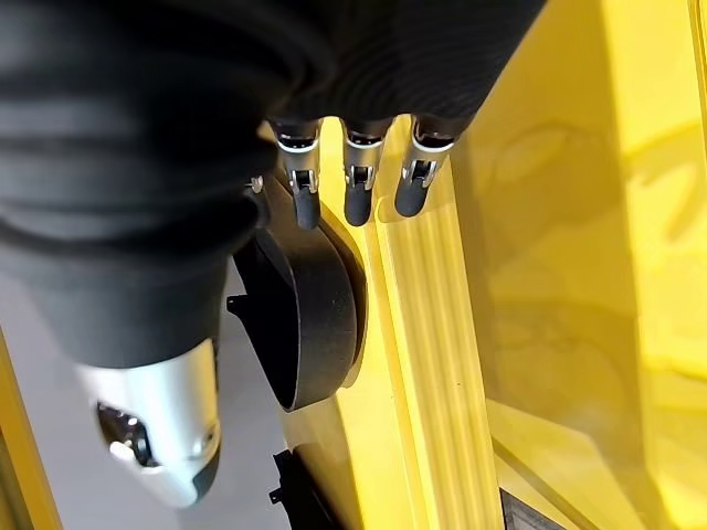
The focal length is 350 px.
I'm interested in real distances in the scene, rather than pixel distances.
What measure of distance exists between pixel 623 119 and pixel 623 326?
0.683ft

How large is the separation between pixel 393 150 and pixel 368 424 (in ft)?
0.483

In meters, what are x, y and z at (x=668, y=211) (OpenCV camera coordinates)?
(0.297, -0.063, 0.311)

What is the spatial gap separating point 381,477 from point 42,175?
207 mm

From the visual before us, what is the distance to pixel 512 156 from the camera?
1.491ft

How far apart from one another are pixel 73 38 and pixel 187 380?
0.190 feet

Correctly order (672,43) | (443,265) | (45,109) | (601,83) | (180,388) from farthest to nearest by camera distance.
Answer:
(601,83) → (672,43) → (443,265) → (180,388) → (45,109)

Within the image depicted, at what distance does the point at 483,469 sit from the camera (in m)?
0.164

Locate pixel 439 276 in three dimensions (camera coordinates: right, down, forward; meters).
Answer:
(0.044, -0.002, 0.151)

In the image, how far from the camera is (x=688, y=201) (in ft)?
0.970

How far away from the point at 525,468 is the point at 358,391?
1.709 feet

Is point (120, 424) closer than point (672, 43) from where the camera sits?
Yes

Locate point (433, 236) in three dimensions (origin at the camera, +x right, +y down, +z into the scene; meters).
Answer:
(0.041, -0.019, 0.150)

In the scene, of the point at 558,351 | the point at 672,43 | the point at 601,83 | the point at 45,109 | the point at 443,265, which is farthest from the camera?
the point at 558,351

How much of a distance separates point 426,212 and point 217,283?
10.8 centimetres

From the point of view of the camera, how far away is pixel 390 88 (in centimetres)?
7.0

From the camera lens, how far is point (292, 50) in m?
0.050

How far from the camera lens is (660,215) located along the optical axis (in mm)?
318

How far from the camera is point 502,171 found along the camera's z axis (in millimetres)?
475

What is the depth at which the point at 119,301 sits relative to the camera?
0.056 m

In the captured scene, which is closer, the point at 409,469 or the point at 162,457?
the point at 162,457

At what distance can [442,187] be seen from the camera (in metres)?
0.148

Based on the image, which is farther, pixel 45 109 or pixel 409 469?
pixel 409 469
